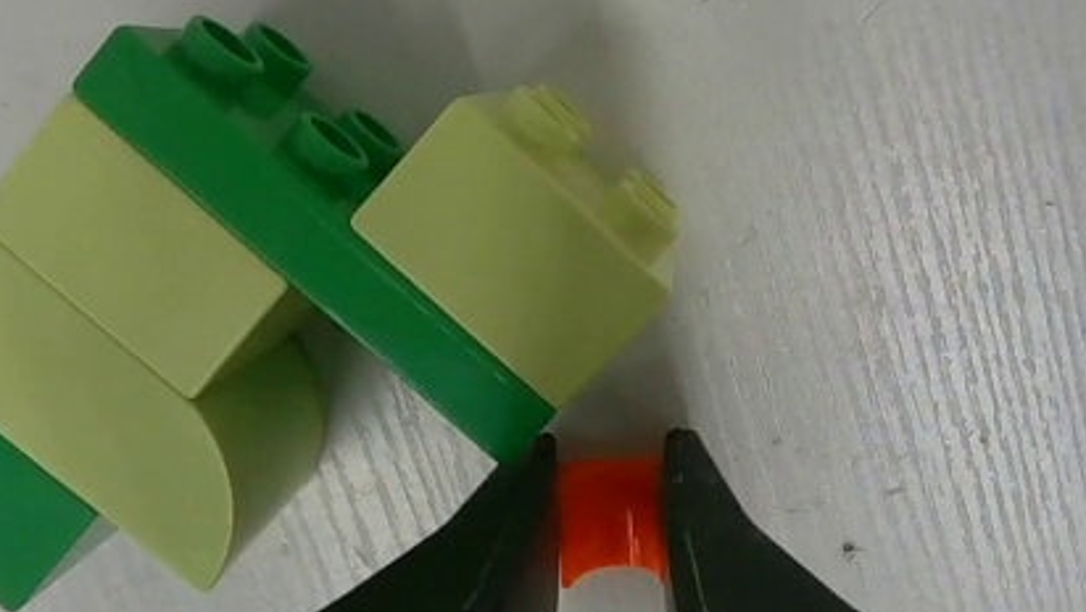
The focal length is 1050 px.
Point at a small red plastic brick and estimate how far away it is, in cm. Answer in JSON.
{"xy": [607, 497], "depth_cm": 14.7}
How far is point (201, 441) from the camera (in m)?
0.12
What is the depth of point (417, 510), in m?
0.16
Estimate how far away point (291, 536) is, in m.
0.16
